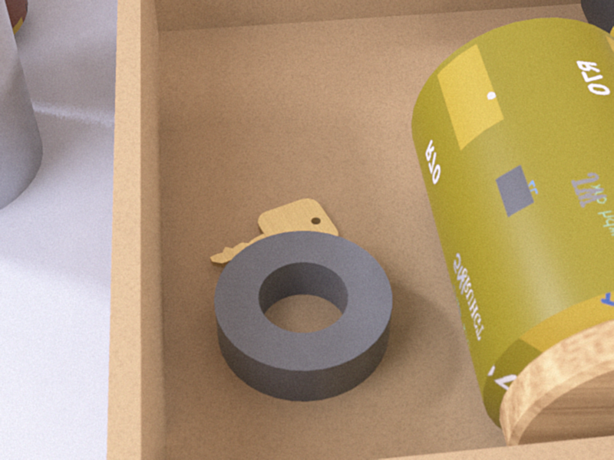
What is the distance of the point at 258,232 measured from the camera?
1.325 feet

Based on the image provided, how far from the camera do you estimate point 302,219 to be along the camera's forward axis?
40.3cm

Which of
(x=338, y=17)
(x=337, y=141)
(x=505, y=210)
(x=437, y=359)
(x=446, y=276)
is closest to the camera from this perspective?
(x=505, y=210)

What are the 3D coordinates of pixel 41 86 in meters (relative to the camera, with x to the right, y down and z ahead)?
(-0.123, -0.067, 0.470)

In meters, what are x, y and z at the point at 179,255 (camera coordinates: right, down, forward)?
(-0.050, 0.010, 0.396)

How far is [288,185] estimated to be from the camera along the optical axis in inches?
16.59

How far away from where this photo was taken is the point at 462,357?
363mm

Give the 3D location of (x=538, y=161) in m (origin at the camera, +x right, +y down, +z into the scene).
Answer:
(0.072, -0.021, 0.313)

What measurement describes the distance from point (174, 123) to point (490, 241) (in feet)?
0.612

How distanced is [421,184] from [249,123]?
83mm

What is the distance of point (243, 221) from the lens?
1.338 ft

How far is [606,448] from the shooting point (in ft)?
0.843

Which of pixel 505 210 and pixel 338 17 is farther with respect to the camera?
pixel 338 17

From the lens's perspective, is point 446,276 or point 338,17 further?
point 338,17

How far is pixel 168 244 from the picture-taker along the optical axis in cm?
40.0

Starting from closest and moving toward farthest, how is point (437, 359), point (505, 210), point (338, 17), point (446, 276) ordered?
point (505, 210) → point (437, 359) → point (446, 276) → point (338, 17)

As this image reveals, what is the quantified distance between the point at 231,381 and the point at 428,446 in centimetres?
7.2

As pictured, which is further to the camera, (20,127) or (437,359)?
(20,127)

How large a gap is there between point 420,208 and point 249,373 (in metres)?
0.109

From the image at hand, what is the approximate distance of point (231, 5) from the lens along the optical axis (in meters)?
0.486

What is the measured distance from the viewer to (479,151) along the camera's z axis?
331 millimetres

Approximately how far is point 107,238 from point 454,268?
0.149 metres
